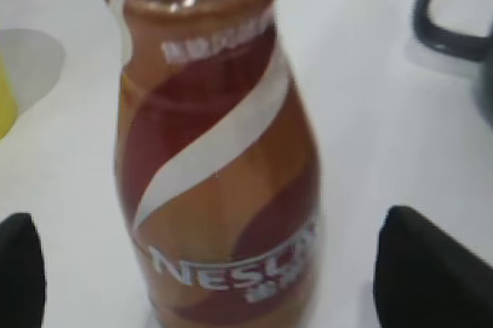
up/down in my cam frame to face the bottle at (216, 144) up
